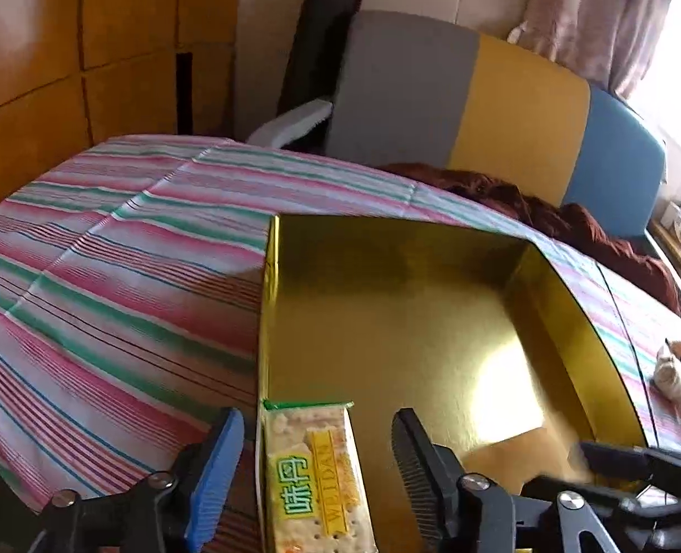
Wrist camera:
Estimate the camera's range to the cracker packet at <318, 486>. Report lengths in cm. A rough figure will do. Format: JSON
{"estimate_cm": 15}
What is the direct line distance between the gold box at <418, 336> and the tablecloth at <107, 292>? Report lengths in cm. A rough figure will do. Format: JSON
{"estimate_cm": 28}
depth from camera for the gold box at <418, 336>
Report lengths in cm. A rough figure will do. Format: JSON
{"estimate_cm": 27}
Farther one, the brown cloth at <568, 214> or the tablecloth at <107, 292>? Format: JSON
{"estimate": "brown cloth"}
